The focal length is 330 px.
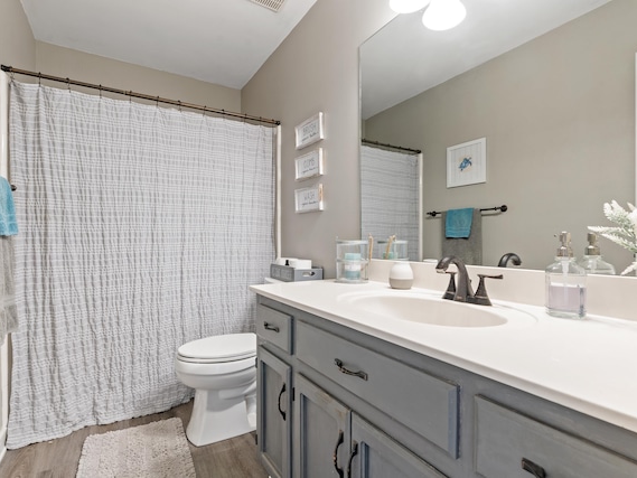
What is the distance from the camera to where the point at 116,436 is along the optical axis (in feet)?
5.99

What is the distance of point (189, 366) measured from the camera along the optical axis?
5.60 feet

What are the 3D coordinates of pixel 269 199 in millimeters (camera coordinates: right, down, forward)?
(-377, -300, 2555)

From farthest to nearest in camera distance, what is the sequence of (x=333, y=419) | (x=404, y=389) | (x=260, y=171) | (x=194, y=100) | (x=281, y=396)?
(x=194, y=100)
(x=260, y=171)
(x=281, y=396)
(x=333, y=419)
(x=404, y=389)

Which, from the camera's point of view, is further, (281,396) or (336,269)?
(336,269)

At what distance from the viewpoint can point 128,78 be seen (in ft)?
9.21

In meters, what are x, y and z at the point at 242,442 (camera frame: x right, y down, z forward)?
(-0.41, 1.09, 1.79)

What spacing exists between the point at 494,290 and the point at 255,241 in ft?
5.63

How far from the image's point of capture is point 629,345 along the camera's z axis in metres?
0.66

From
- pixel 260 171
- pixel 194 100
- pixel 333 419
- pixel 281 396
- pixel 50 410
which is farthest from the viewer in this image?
pixel 194 100

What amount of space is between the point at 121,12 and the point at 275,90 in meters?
1.10

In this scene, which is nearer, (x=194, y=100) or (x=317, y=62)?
(x=317, y=62)

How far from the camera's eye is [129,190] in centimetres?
205

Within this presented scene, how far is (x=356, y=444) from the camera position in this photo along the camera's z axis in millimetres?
874

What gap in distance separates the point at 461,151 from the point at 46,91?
217 cm

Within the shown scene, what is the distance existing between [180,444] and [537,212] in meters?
1.95

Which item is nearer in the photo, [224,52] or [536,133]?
[536,133]

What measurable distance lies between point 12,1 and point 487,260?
9.31 ft

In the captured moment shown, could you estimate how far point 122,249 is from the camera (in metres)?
2.03

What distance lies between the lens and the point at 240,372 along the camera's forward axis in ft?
5.76

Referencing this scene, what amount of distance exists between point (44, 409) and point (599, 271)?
2.58 meters

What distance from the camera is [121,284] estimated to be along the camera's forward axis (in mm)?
2024

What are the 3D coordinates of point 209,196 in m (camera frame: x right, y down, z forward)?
(-0.75, -0.29, 2.30)
